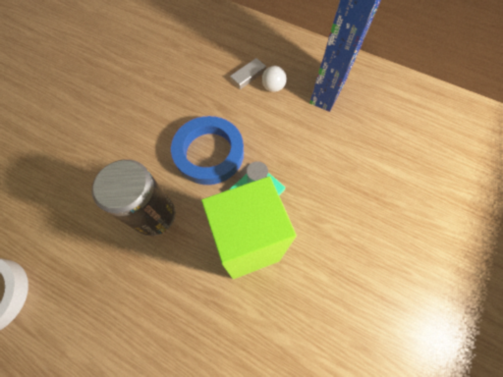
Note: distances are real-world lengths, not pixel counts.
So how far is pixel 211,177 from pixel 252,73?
about 22.4 centimeters
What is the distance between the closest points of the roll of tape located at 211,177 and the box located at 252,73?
about 8.5 centimeters
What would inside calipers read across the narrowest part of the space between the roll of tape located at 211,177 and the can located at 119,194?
about 4.2 centimeters
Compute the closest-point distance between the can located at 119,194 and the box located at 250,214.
about 7.3 centimeters
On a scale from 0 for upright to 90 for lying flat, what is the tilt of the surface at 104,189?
about 90°
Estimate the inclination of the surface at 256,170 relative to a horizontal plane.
about 0°
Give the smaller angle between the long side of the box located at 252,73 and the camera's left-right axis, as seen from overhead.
about 42°
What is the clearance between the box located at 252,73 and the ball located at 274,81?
about 1.7 centimeters
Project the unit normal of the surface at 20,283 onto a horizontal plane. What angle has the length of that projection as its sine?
about 90°
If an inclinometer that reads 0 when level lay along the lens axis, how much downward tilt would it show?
about 68°
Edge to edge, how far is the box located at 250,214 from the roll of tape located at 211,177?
about 8.3 centimeters
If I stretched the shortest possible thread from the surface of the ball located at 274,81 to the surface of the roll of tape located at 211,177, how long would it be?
about 9.8 centimeters
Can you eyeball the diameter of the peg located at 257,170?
about 2.9 centimeters
